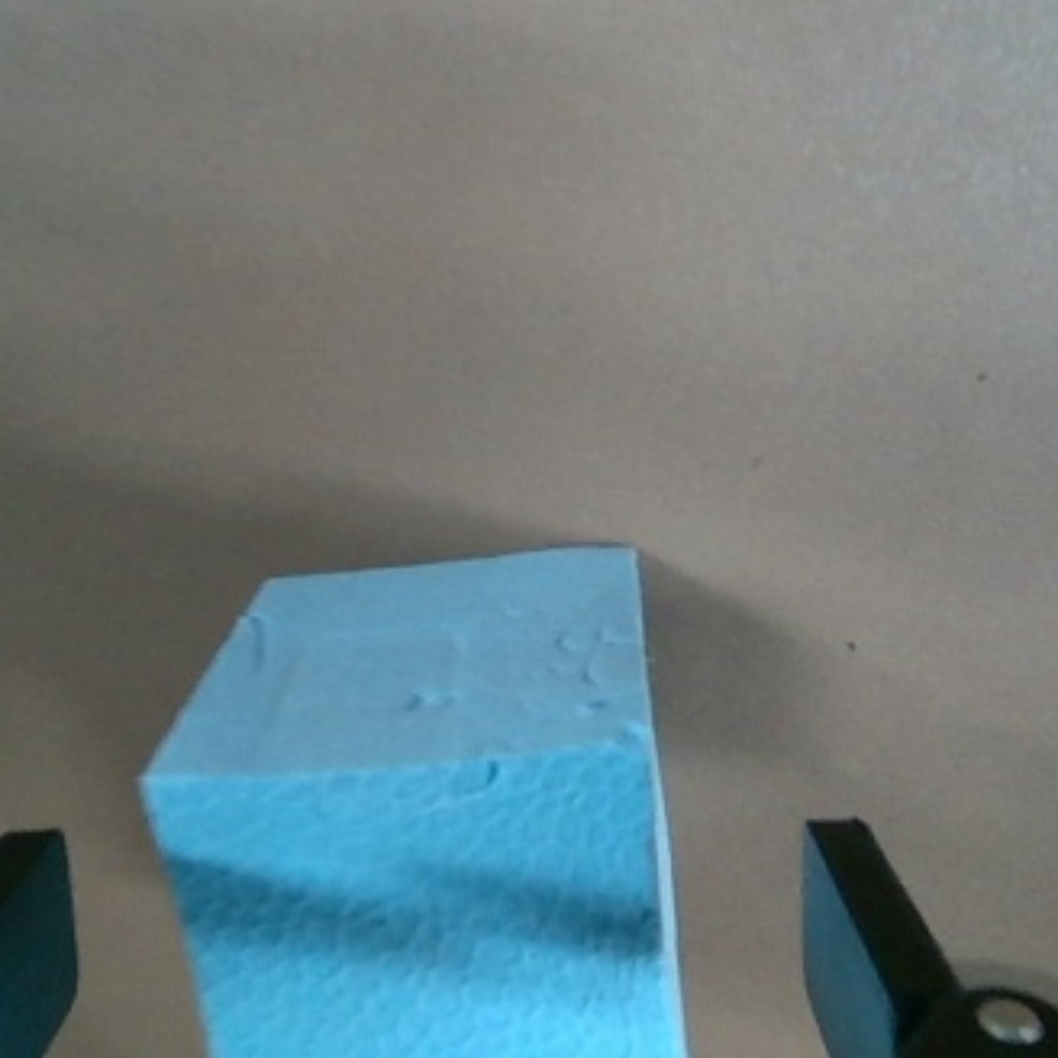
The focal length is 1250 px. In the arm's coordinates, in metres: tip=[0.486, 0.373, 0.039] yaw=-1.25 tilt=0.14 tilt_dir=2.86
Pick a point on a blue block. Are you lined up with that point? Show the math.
Blue block: pixel (440, 908)
Where the gripper would land: (442, 869)
Offset right in the image ≈ 0.003 m
Offset up in the image ≈ 0.008 m, ignoring height (the point only appears below the landing spot because of the viewpoint)
Image right, in the arm's axes = (cos(yaw), sin(yaw)) = (cos(-1.25), sin(-1.25)) = (0.315, -0.949)
Image up, in the arm's axes = (-sin(yaw), cos(yaw)) = (0.949, 0.315)
Move = offset right × image right + offset up × image up = 0.003 × (0.315, -0.949) + 0.008 × (0.949, 0.315) = (0.009, 0.000) m
New position = tip + move = (0.486, 0.373) + (0.009, 0.000) = (0.495, 0.373) m
Distance to move = √(0.009² + 0.000²) = 0.009 m
Lined up (within 0.02 m)? 0.009 < 0.02, so yes
